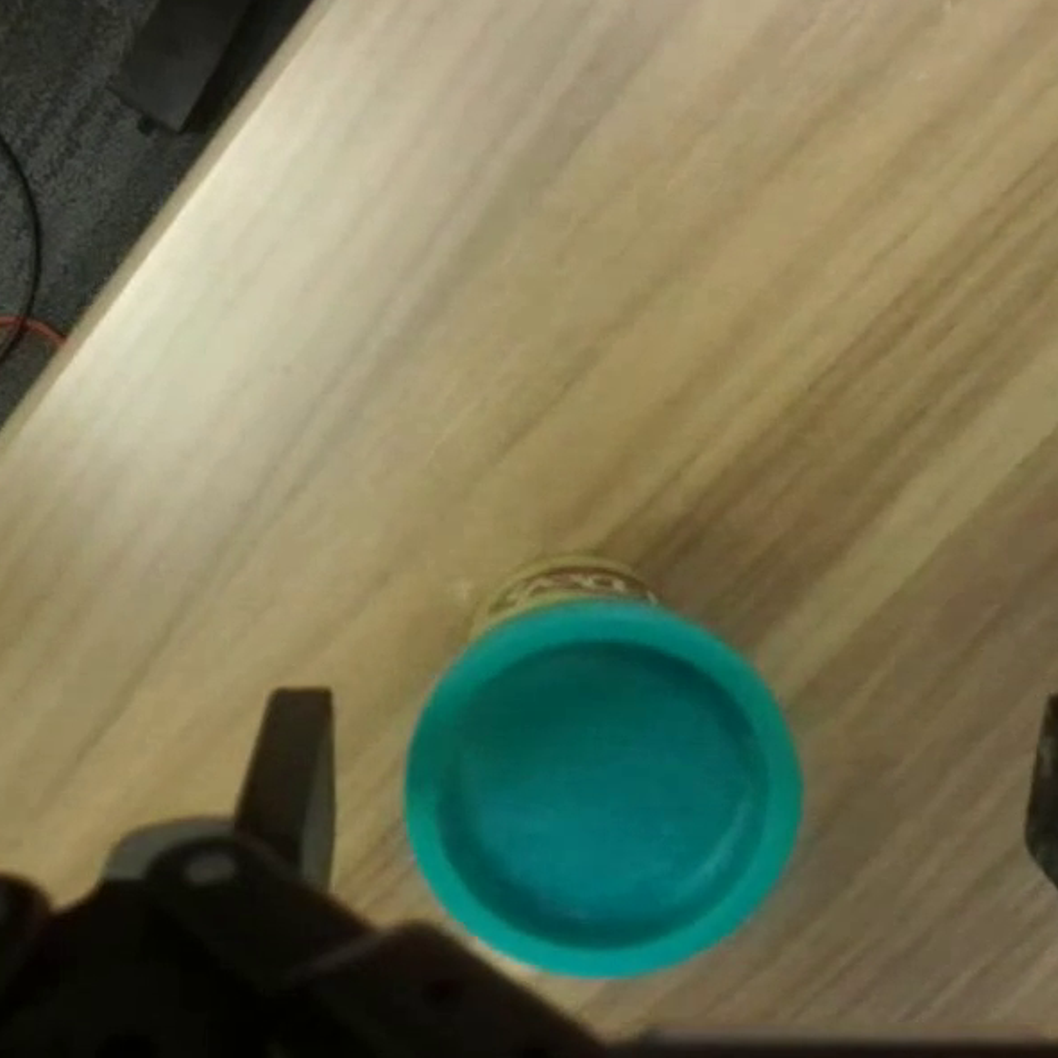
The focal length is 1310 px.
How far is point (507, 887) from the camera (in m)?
0.175
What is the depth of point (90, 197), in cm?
124.6
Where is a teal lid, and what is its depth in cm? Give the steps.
Location: (605, 770)
Endpoints: (429, 703), (776, 877)
Size in the image = sqrt((776 - 429)**2 + (877 - 703)**2) = 388 px
Physical size ~ 5.0 cm
Distance = focal length * physical size / size in the image = 1310 * 5.0 / 388 = 16.9 cm
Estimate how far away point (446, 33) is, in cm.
19.7
